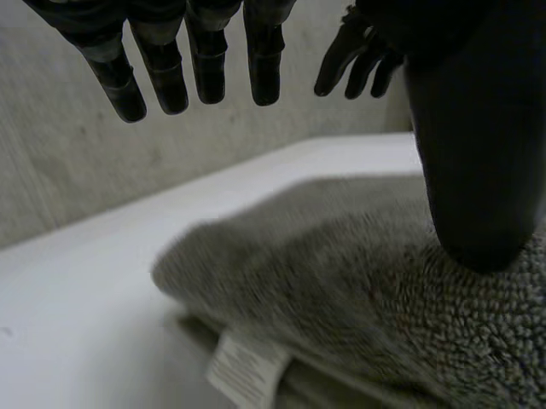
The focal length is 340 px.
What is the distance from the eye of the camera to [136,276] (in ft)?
1.889

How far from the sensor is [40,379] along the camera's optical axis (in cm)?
51.0

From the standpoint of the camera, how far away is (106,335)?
1.806 feet

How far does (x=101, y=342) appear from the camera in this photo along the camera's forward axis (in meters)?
0.547

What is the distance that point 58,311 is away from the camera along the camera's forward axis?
1.721 feet

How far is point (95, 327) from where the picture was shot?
1.788 ft

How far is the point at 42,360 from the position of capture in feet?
1.680

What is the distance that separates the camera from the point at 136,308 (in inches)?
22.56

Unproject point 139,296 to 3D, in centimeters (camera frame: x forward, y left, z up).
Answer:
(57.7, 23.2, -15.5)

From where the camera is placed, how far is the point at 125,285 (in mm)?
568
